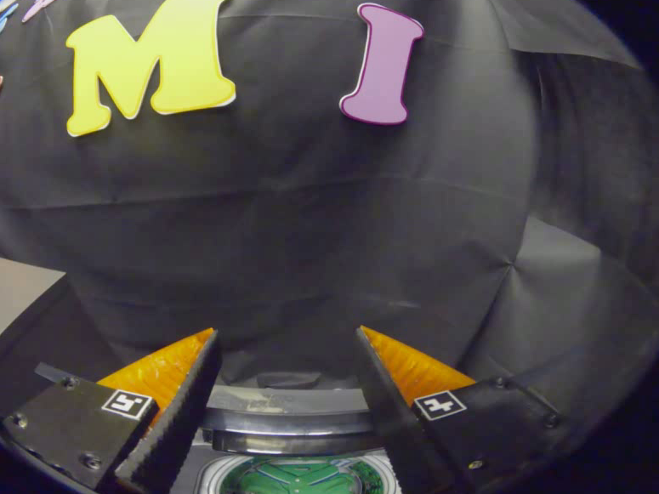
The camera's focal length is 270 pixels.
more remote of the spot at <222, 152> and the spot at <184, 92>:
The spot at <222, 152>
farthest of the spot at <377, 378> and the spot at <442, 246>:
The spot at <442, 246>
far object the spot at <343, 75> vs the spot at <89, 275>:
The spot at <89, 275>
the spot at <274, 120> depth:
428 mm
